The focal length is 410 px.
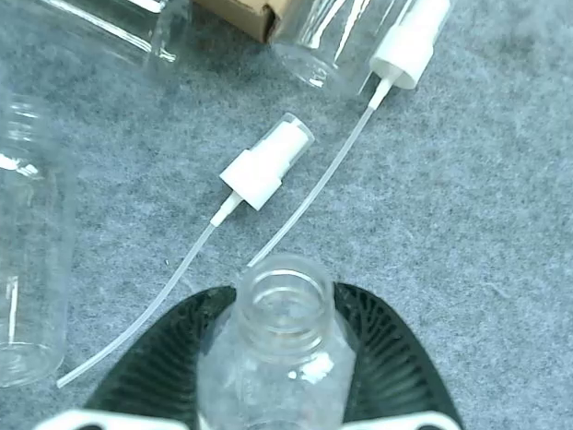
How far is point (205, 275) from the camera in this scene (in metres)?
0.197

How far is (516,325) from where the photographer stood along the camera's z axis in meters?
0.213

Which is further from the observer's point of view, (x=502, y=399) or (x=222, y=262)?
(x=502, y=399)

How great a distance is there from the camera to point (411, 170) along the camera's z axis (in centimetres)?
19.7

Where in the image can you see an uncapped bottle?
[281, 342]

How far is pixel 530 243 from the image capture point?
0.208m

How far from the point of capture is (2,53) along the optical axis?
17.8 centimetres

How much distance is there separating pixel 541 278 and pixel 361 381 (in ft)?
0.558

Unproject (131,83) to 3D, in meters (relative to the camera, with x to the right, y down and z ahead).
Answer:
(-0.067, -0.057, 0.183)

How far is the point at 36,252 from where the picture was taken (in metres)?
0.190

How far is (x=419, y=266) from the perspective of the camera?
0.671 feet

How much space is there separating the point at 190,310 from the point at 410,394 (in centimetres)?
5.7

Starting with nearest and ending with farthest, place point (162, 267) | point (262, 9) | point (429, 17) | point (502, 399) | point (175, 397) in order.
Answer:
1. point (175, 397)
2. point (262, 9)
3. point (429, 17)
4. point (162, 267)
5. point (502, 399)

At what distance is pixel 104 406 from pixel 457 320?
181 mm

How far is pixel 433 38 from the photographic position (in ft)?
0.570

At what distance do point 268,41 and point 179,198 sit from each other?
0.079 m

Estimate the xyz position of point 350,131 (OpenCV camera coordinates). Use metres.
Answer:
(0.030, -0.039, 0.193)

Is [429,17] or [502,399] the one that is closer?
[429,17]
